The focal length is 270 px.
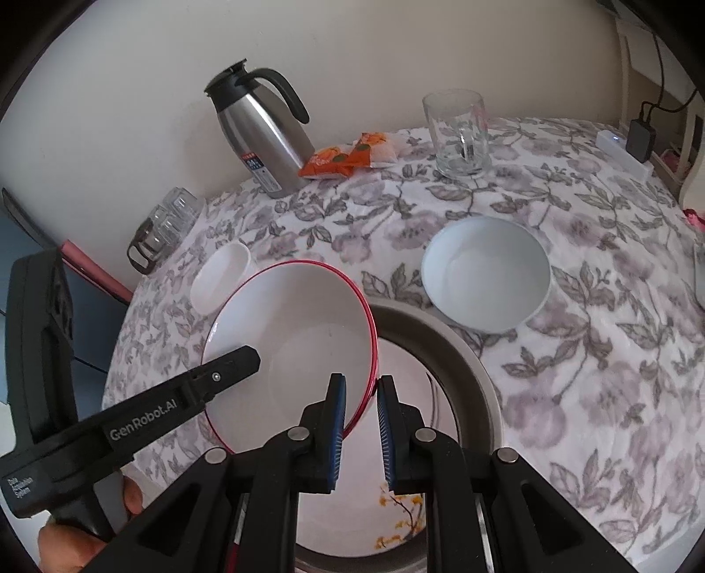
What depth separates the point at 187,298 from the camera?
0.447 m

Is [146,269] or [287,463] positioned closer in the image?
[287,463]

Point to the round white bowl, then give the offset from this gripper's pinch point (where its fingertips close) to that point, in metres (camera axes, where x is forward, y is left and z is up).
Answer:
(485, 273), offset (0.103, -0.119, 0.071)

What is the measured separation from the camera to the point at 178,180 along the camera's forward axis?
1.938 ft

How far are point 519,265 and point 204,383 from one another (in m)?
0.256

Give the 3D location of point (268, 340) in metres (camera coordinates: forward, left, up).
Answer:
(0.184, 0.063, -0.021)

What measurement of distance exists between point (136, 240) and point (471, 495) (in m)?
0.800

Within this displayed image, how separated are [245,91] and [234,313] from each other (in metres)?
0.383

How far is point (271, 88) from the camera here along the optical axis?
1.150ft

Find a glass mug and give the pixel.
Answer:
[458, 132]

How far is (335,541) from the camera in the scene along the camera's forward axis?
0.477 feet

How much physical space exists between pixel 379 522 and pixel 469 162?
40.4 cm

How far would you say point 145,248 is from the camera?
0.551 m

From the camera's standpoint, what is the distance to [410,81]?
1.193 feet

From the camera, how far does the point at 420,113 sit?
1.376ft

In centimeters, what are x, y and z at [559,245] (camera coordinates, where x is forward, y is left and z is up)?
(23.2, -22.4, 7.2)

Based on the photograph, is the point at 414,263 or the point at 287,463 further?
the point at 414,263

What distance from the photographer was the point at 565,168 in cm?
26.7

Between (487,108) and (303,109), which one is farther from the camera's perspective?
(487,108)
